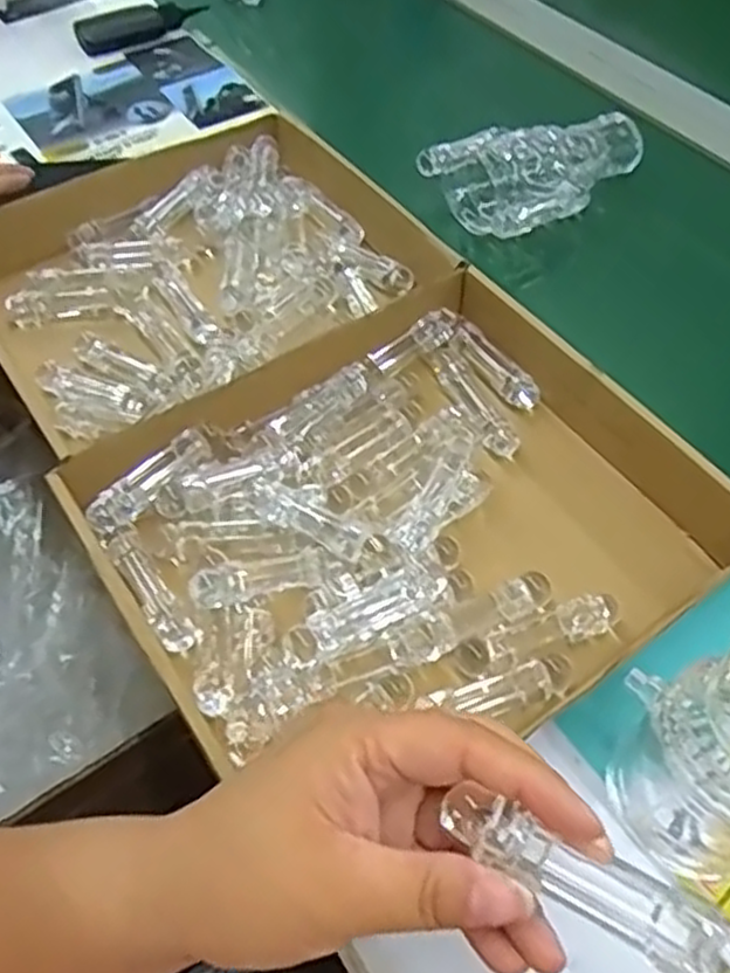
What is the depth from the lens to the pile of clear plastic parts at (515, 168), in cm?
73.5
